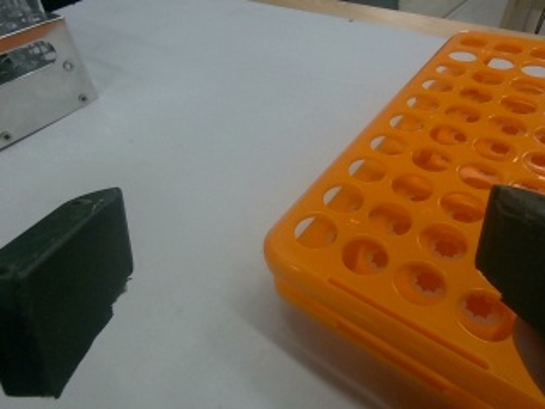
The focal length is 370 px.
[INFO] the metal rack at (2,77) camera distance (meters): 0.284
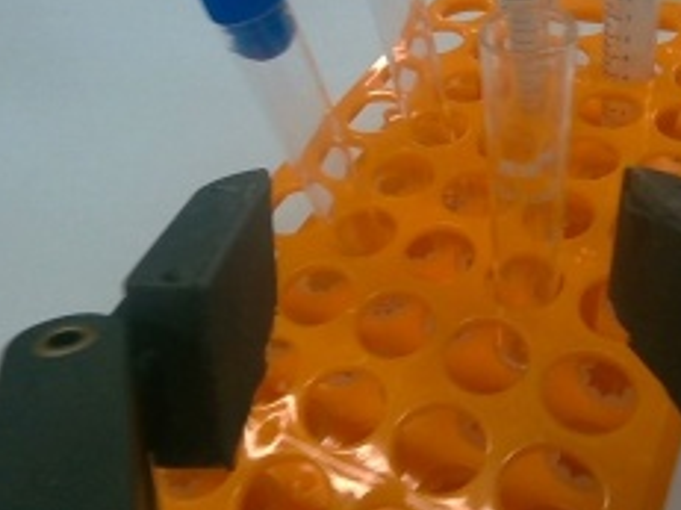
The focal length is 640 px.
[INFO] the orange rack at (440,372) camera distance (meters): 0.136
